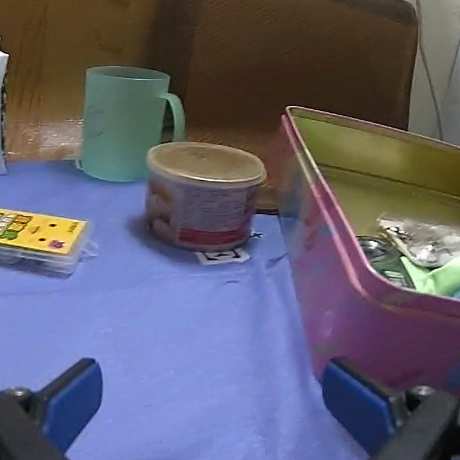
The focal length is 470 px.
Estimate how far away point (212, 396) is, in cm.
20.8
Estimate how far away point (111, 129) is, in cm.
38.6
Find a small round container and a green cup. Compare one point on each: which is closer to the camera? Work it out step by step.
Small round container: at (202, 186), depth ≈ 29.4 cm
Green cup: at (126, 101), depth ≈ 37.6 cm
Depths: 29.4 < 37.6
Answer: small round container
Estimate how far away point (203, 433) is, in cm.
18.9
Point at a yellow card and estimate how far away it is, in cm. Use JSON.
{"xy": [5, 227], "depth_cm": 27.9}
